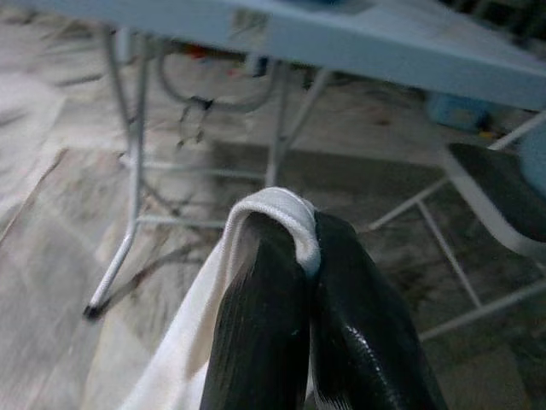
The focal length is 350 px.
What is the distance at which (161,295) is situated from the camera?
2.915 feet

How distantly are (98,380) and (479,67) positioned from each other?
0.873m

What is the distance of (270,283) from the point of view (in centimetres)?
6.2

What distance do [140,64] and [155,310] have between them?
0.581 meters

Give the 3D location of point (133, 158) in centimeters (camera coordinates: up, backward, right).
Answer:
(10.7, -80.4, -33.0)

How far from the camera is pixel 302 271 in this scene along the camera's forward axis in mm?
67

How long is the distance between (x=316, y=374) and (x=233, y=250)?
3.8 centimetres

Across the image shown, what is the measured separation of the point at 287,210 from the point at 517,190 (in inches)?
38.94

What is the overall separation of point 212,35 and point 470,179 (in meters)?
0.769

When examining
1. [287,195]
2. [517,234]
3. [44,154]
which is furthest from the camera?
[44,154]

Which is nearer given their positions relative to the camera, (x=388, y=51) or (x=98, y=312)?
(x=388, y=51)

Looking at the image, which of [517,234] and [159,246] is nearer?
[517,234]

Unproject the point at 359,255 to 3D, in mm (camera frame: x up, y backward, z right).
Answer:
(-10, -68, 17)

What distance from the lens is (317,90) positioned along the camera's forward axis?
691 millimetres

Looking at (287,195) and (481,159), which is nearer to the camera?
(287,195)

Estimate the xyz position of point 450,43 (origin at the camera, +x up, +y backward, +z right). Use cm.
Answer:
(18.5, -39.4, 20.1)

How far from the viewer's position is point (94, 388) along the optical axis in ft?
2.374

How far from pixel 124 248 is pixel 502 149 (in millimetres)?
1074

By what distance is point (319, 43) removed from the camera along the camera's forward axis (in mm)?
336

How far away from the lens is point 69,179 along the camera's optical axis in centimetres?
109.4

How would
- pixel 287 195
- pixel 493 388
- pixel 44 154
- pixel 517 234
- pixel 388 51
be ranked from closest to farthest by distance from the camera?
1. pixel 287 195
2. pixel 388 51
3. pixel 517 234
4. pixel 493 388
5. pixel 44 154

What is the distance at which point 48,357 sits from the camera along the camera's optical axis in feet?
2.446

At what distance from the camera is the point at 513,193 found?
847 mm
